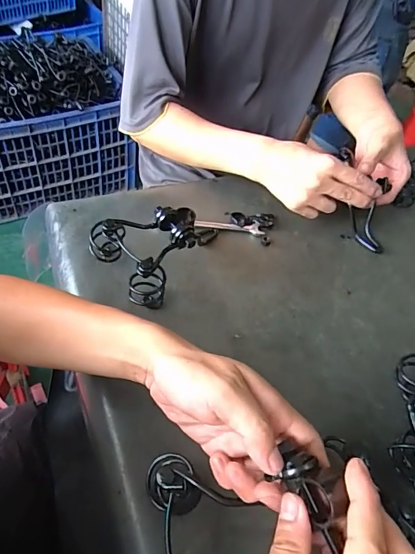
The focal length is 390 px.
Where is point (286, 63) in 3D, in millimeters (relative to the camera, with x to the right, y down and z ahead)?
(133, -372, 716)

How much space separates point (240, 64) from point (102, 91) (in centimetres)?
93.1

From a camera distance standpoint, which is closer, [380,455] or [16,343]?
[16,343]

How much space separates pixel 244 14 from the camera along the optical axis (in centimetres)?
64.1

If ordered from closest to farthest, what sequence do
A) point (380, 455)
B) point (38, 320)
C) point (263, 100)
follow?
point (38, 320) → point (380, 455) → point (263, 100)

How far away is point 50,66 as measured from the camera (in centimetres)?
127.4

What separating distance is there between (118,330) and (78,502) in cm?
23.3

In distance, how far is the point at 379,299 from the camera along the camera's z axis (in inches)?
21.64

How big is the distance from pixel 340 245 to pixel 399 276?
0.088 m

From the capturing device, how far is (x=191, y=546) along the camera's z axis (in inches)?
13.41

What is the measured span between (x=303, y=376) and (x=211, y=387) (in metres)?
0.228

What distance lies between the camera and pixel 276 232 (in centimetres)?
60.1

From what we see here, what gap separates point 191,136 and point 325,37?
1.063ft

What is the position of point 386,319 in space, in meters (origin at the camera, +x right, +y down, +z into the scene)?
(0.224, 0.055, 0.529)

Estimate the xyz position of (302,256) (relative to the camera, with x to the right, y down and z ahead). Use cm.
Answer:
(13.2, -2.9, 57.9)

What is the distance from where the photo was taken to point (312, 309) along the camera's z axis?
0.521 m

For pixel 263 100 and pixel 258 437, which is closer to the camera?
pixel 258 437

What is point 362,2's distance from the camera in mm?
696

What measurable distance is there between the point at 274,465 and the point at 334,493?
37 millimetres

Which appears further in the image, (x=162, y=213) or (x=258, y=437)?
(x=162, y=213)

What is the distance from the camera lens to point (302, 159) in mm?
550

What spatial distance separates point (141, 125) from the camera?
2.071 feet

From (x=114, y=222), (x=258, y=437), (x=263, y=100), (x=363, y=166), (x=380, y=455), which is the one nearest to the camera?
(x=258, y=437)
